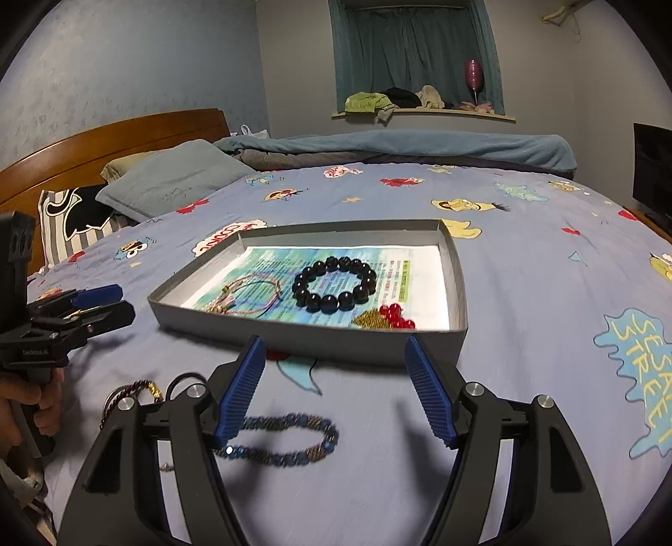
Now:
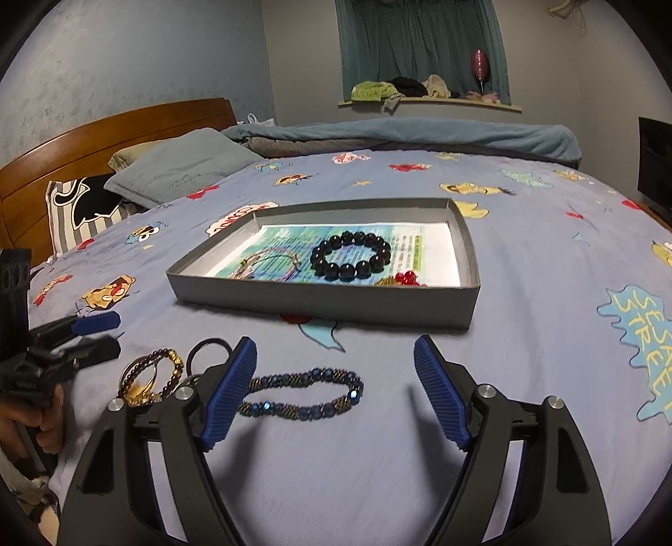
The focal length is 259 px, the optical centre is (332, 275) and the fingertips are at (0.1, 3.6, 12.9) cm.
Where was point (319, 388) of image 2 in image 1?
[294, 434]
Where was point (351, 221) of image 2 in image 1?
[338, 244]
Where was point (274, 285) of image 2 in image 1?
[250, 321]
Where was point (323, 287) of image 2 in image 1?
[301, 324]
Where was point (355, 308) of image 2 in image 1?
[336, 345]
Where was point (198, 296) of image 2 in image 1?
[178, 324]
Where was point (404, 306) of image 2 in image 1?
[386, 345]
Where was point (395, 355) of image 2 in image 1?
[375, 399]
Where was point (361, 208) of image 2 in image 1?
[348, 231]
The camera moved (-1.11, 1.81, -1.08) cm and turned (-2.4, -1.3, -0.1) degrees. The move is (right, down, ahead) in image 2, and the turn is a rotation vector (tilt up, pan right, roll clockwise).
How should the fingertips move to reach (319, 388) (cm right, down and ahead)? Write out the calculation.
In image 1: (294, 434)
Lens distortion: too large to triangulate
Depth ≈ 14.1 cm
Right of the camera ≈ -0.8 cm
Down from the camera ≈ 6.6 cm
Offset = (right, down, depth) - fingertips = (-0.8, 6.6, 14.1) - (0.1, 3.6, 12.9) = (-0.9, 3.0, 1.2) cm
Between the fingers? no
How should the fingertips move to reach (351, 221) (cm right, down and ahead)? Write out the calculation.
In image 1: (338, 244)
Lens distortion: small
With the camera's turn undone = (338, 244) rotated by (2.4, 1.3, 0.1) degrees = (344, 233)
Shift in y = 233 - 221 = 12 px
Pixels from centre = 233 - 275 = -42 px
Depth = (focal length × move down - pixels from centre × move ahead) / shift = (259 × 1.81 - (-42) × (-1.08)) / 12 = (468.79 - 45.36) / 12 = 423.43 / 12 = 35.3 cm
Right of the camera = (x - centre x) × depth / focal length = (351 - 332) × 35.3 / 259 = 2.6 cm
Down from the camera = (y - centre y) × depth / focal length = (221 - 275) × 35.3 / 259 = -7.4 cm
Offset = (right, down, depth) - fingertips = (2.6, -7.4, 35.3) - (0.1, 3.6, 12.9) = (2.5, -11.0, 22.4) cm
Between the fingers? no
